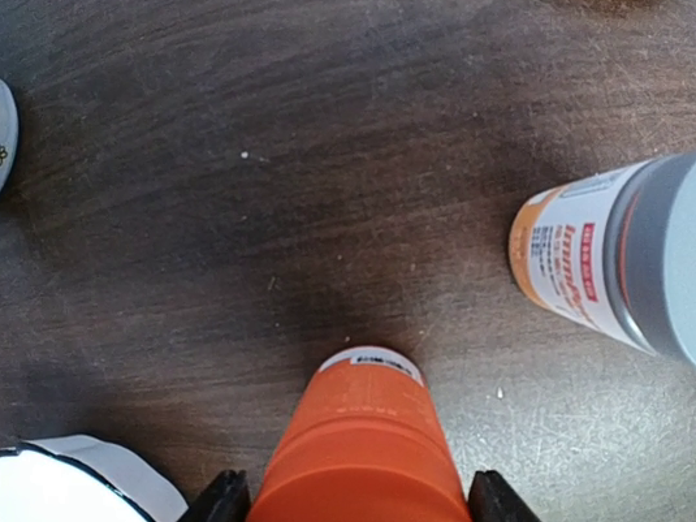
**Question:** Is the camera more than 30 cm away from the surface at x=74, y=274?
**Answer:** no

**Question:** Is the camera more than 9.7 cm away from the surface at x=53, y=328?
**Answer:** yes

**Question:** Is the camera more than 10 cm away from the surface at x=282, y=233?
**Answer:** yes

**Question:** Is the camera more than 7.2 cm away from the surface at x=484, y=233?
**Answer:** yes

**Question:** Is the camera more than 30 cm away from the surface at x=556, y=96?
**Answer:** no

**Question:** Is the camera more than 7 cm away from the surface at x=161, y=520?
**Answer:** yes

